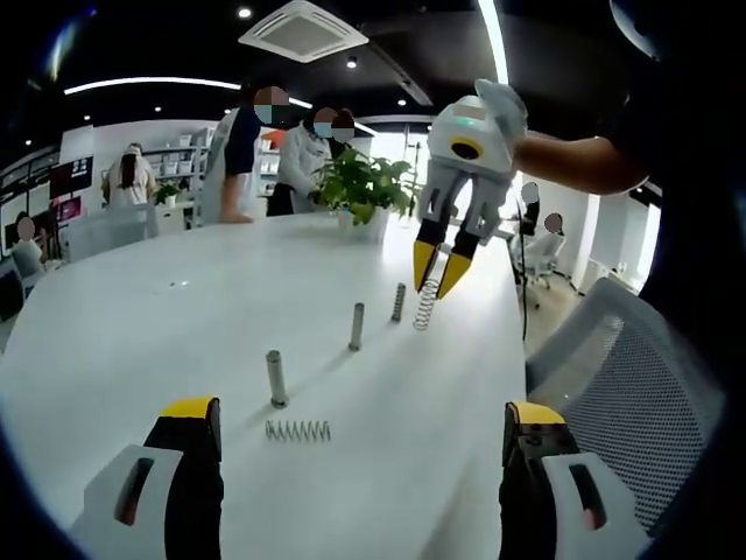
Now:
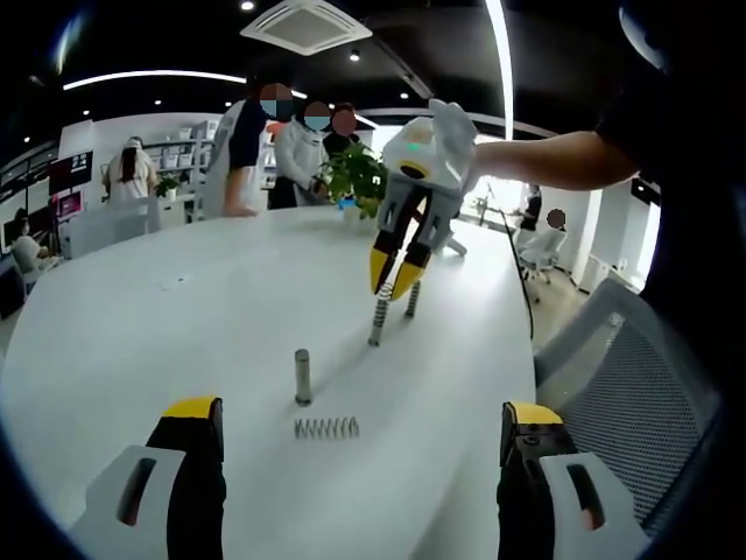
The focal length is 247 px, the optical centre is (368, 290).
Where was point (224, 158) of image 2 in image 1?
[220, 164]
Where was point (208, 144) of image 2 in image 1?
[206, 151]
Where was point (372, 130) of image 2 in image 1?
[370, 137]
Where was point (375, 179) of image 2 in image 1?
[369, 184]
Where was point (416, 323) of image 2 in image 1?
[403, 328]
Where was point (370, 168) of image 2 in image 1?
[362, 174]
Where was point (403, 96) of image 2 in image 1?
[401, 102]
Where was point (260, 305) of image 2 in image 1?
[248, 309]
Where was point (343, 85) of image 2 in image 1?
[339, 92]
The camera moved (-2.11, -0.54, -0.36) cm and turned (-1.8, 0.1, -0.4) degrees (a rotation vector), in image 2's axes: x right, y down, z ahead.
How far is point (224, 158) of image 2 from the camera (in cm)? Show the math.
Match in image 1: (220, 164)
Lens distortion: too large to triangulate
Estimated depth: about 87.1 cm
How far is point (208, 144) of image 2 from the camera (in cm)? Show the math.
Match in image 1: (206, 151)
Lens distortion: too large to triangulate
Estimated depth: about 344.6 cm
